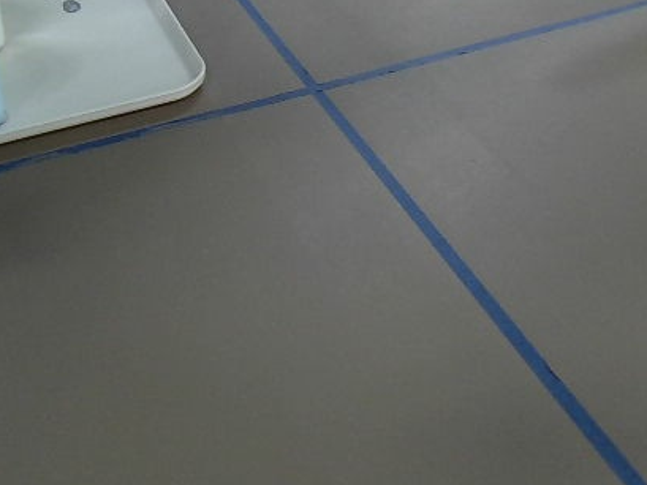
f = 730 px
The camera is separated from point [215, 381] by 39.0 centimetres.
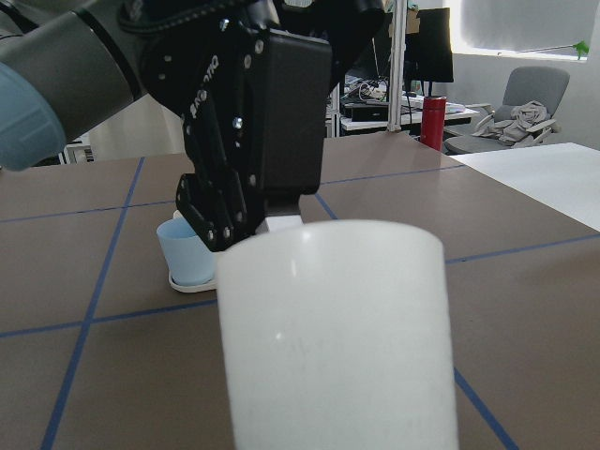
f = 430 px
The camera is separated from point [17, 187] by 105.3 centimetres.
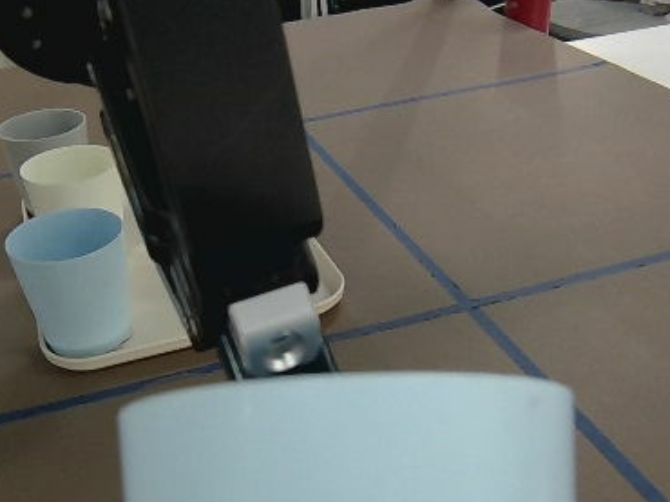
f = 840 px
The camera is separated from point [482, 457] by 13.2 centimetres.
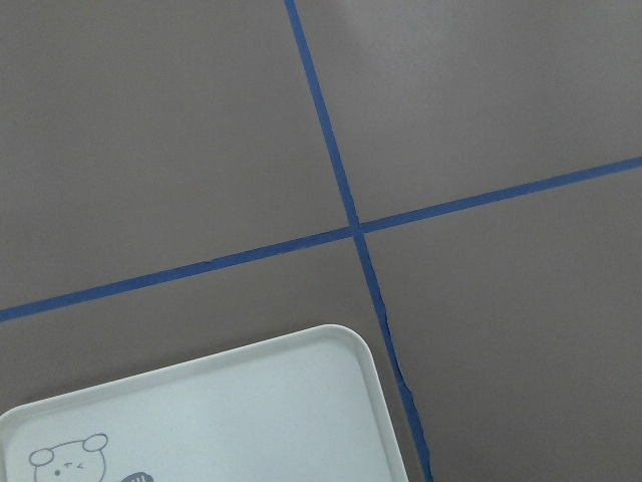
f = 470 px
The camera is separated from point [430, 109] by 45.5 centimetres.
